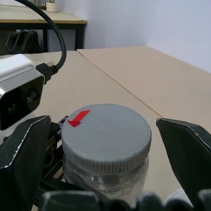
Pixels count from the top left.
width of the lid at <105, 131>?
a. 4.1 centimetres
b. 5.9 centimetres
a. 4.1 centimetres

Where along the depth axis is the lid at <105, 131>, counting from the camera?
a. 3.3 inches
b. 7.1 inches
a. 3.3 inches

